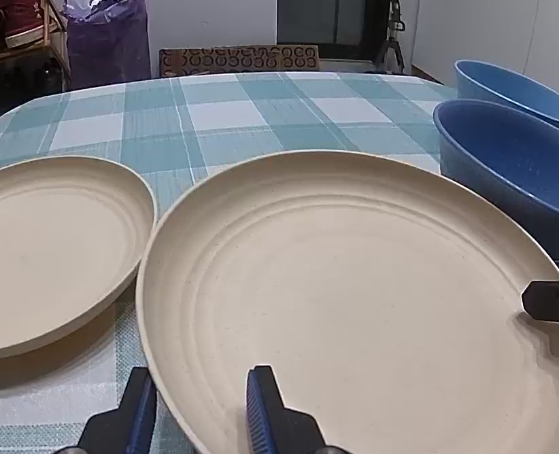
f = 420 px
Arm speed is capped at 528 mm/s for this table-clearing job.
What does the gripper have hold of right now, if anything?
It has the rim of a beige plate between its fingers.
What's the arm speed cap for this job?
528 mm/s
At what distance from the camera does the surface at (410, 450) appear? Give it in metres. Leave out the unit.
0.129
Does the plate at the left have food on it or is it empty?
It's empty.
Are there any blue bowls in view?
Yes, on the right.
